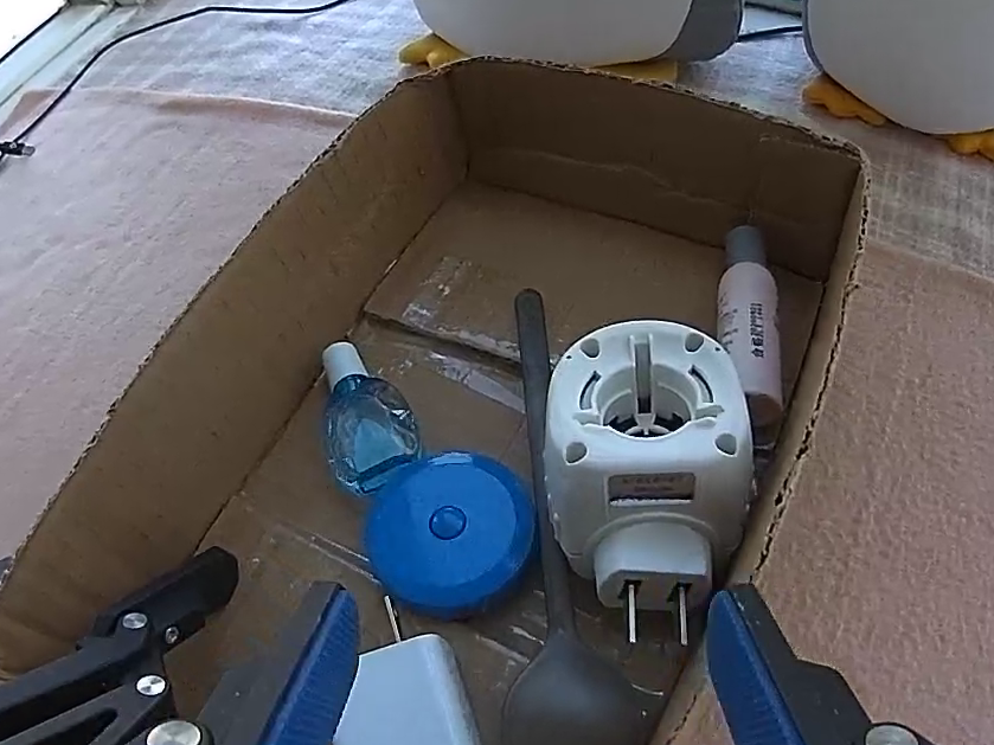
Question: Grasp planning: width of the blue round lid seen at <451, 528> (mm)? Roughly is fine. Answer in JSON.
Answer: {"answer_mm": 49}

